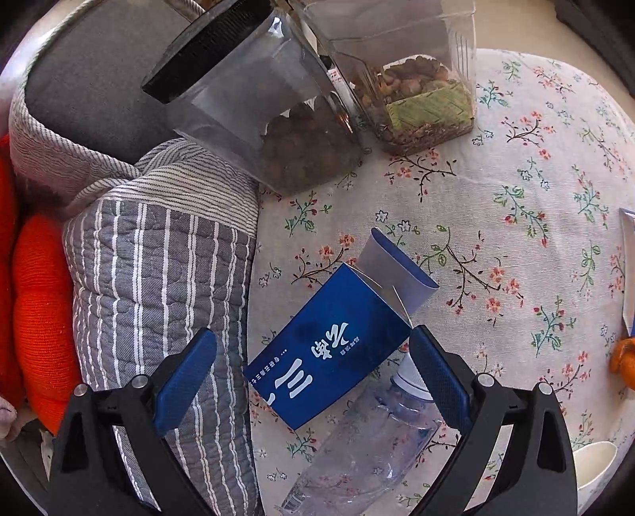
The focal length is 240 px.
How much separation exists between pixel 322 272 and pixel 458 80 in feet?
0.591

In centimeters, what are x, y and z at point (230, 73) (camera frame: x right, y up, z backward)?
(-4.1, 9.5, -9.0)

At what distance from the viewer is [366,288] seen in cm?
13.0

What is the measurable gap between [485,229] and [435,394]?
11.9 centimetres

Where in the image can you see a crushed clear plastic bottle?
(365, 444)

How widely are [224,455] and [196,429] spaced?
0.055 meters

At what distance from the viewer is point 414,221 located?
0.528 feet

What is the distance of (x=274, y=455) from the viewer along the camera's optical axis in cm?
17.6

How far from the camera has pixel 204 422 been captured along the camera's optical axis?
0.500ft

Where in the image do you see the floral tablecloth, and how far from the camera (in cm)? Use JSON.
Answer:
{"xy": [495, 246], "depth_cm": 13.2}

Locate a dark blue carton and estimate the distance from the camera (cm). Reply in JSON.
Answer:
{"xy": [329, 353], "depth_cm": 13.3}

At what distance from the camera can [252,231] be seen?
222 mm

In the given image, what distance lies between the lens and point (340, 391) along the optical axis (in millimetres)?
127

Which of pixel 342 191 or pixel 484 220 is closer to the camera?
pixel 484 220

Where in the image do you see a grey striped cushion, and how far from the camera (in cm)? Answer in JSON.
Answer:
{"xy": [158, 278], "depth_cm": 14.3}

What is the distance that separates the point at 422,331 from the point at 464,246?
81 mm

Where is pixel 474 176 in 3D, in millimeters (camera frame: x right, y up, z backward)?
(119, 63, -143)

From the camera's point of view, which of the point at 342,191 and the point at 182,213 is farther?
the point at 342,191

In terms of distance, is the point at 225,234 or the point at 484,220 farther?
the point at 225,234

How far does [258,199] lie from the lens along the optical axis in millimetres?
232

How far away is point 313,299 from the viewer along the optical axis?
0.467 ft
